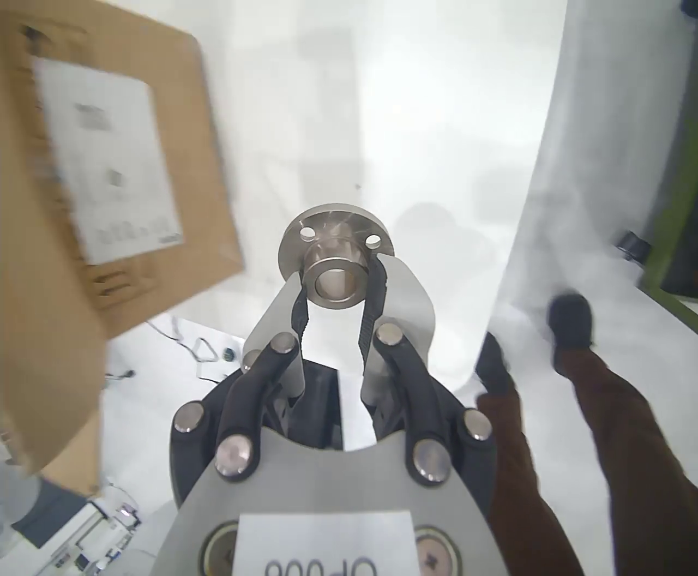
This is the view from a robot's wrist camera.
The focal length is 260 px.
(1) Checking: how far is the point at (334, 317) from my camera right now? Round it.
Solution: 29 cm
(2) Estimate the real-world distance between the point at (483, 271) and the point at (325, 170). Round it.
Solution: 16 cm
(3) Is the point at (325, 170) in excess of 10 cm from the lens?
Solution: yes
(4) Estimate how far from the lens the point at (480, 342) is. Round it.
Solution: 23 cm
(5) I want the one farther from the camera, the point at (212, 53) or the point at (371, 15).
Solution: the point at (212, 53)
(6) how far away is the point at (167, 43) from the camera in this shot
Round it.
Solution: 20 cm
